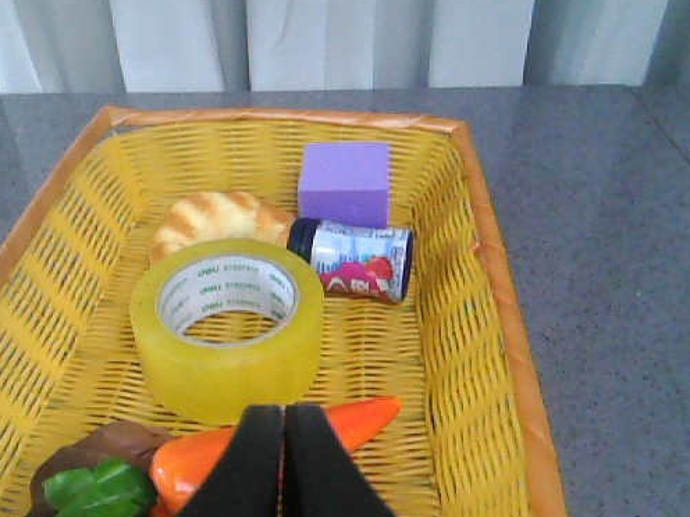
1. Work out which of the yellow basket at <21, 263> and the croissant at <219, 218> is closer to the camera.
The yellow basket.
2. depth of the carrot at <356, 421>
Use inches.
13.8 inches.
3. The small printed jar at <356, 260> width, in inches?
1.7 inches.
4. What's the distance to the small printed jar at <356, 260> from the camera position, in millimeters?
422 millimeters.
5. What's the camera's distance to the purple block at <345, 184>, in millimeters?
447 millimeters.
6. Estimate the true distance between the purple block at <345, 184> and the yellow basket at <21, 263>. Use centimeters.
20.5 centimeters.
